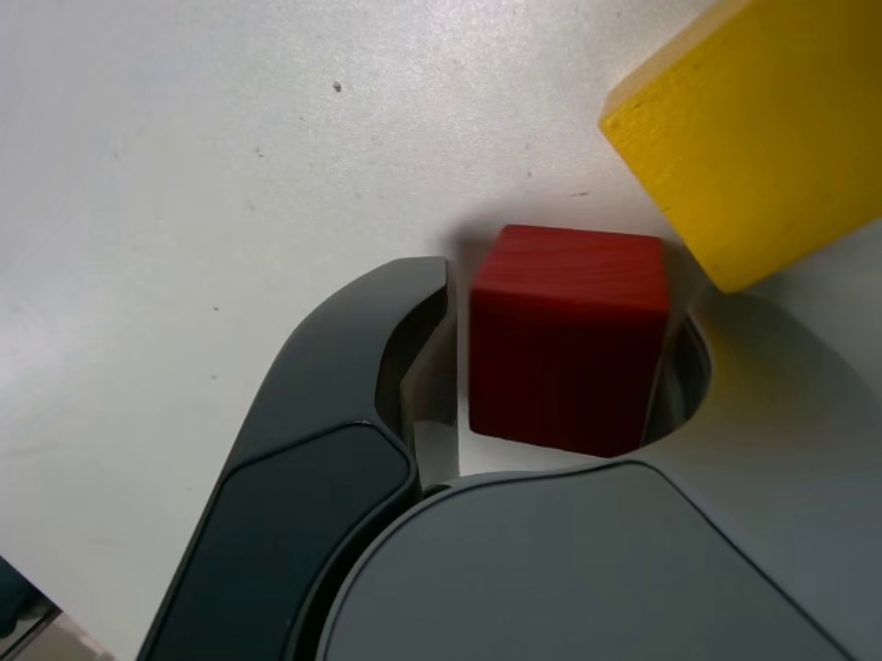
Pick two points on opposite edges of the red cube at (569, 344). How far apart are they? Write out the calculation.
Physical size ≈ 5.3 cm
Opposite edges: (551, 446), (589, 232)
Apparent size = √((589 − 551)² + (446 − 232)²) = 217 px
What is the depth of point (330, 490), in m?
0.069
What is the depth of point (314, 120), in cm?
14.3
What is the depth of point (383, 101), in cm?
13.5
